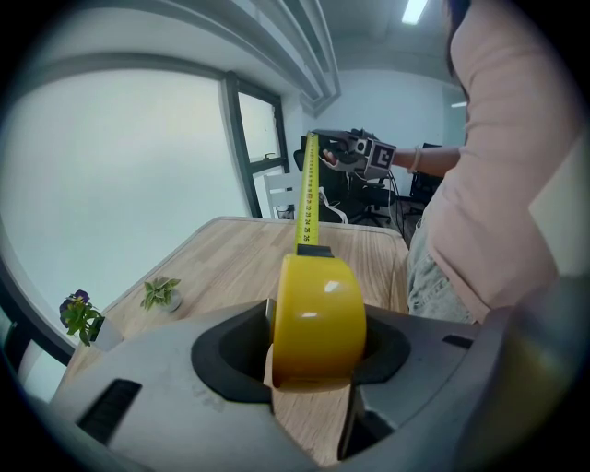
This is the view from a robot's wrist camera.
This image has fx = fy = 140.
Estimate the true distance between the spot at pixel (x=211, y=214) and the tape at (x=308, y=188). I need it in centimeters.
104.8 centimeters
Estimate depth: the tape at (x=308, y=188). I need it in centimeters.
14.2 centimeters
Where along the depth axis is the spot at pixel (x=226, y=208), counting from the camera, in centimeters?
107.8 centimeters
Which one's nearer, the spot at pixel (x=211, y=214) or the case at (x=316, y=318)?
the case at (x=316, y=318)
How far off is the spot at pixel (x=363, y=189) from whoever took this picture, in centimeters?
162.4 centimeters
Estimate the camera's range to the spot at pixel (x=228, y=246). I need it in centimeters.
40.9 centimeters
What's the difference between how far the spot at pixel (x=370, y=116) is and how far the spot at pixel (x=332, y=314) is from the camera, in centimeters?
175.0 centimeters
